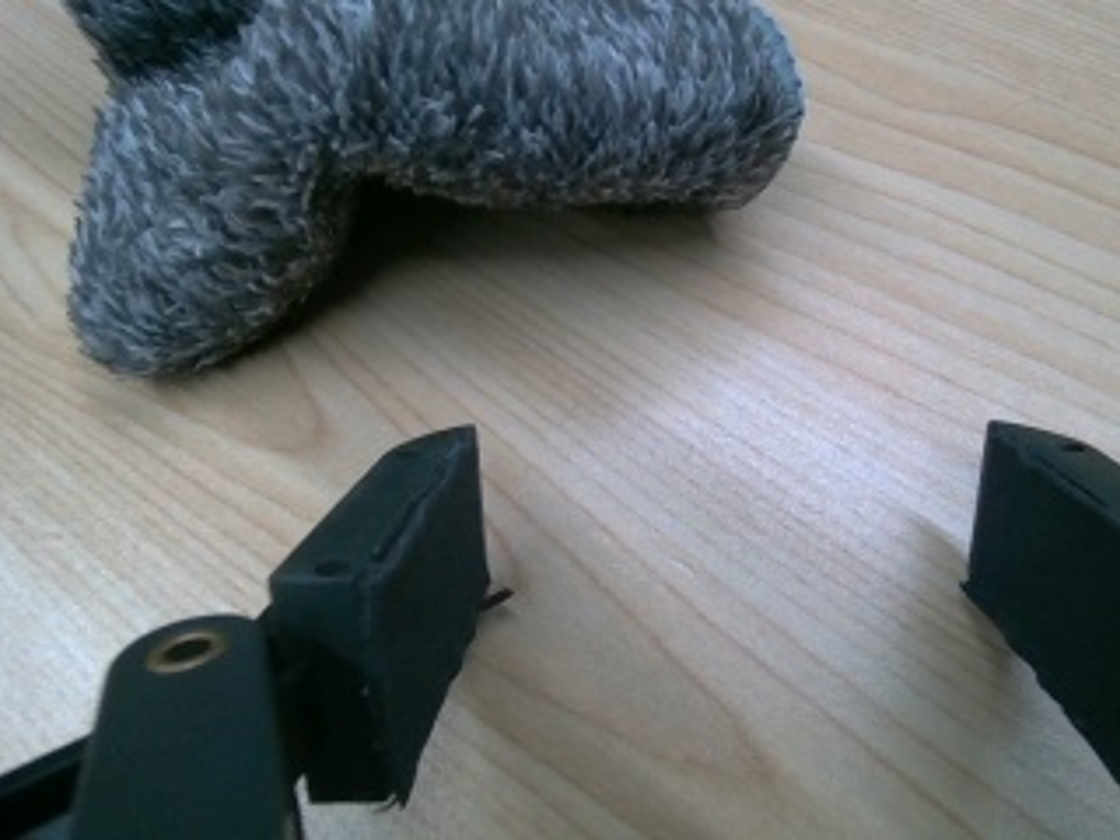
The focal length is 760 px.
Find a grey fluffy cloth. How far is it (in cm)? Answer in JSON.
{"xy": [502, 103], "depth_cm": 10.1}
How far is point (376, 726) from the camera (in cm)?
6.3
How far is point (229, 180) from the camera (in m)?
0.103
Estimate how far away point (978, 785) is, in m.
0.094
